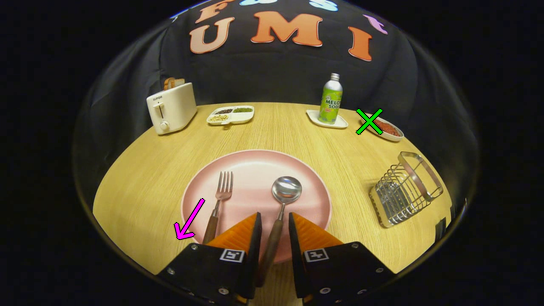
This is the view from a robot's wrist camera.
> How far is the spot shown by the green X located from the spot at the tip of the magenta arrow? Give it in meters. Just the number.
0.660
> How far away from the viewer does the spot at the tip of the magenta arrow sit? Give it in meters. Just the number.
0.121
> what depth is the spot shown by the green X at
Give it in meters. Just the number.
0.444
